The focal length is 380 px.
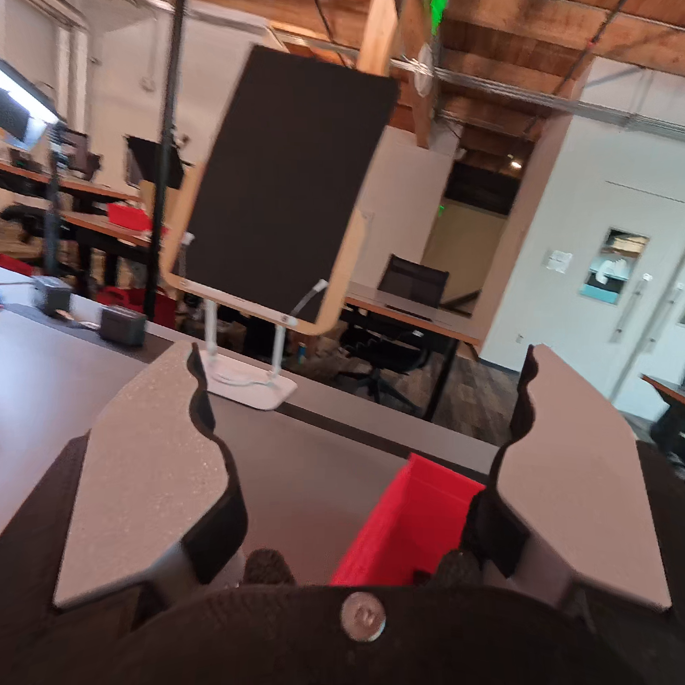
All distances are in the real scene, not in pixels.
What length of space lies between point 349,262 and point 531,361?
55.0cm

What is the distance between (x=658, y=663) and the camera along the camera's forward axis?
45 millimetres

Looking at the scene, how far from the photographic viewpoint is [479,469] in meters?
0.656

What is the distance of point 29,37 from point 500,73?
5.637 m

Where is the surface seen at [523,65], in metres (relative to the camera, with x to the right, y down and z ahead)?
(2.154, -3.260, 4.474)

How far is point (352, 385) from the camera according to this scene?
2464 mm

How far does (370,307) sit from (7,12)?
5.946 meters

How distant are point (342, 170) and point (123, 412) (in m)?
0.641

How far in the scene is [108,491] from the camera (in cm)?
7.2

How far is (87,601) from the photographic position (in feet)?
0.183

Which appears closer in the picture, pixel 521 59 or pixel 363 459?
pixel 363 459

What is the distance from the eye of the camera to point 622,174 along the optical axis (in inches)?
157.99

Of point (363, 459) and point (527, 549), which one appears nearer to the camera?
point (527, 549)

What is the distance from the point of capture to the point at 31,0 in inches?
176.31

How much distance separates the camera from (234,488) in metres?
0.072

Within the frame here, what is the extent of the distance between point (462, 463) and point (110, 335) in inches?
27.81

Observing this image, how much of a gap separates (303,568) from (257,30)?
223.67 inches

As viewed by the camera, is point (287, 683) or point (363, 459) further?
point (363, 459)

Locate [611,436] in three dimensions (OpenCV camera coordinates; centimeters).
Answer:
(6.0, 2.1, 8.0)

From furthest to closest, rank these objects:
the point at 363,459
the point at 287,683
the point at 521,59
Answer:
1. the point at 521,59
2. the point at 363,459
3. the point at 287,683

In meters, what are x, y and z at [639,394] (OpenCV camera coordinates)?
(3.605, 0.636, 4.334)

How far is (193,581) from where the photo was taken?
0.217 ft

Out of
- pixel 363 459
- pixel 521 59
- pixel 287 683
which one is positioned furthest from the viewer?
pixel 521 59
